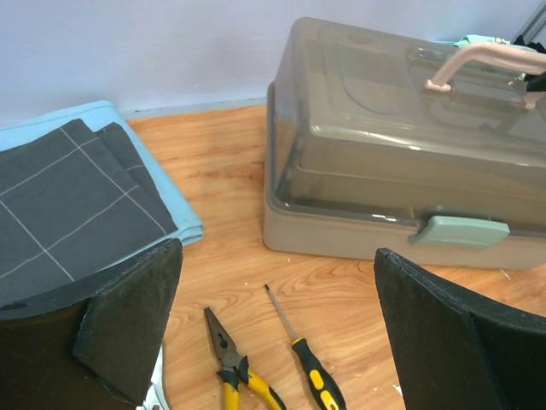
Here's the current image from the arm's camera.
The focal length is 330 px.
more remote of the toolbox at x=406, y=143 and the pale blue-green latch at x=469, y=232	pale blue-green latch
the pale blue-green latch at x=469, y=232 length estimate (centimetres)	9.2
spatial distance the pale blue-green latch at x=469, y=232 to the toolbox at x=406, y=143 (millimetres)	137
